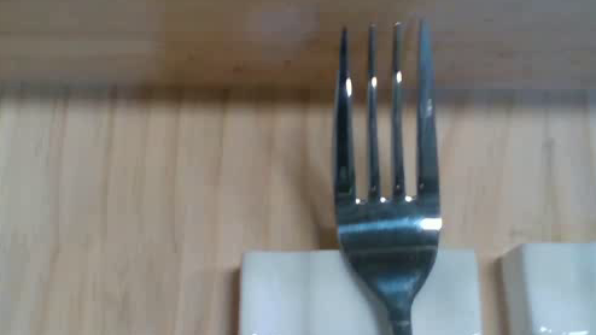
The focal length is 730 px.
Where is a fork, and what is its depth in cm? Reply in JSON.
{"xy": [390, 236], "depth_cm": 22.0}
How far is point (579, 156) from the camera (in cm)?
25.4
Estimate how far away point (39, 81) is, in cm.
26.5
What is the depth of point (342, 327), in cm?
21.9
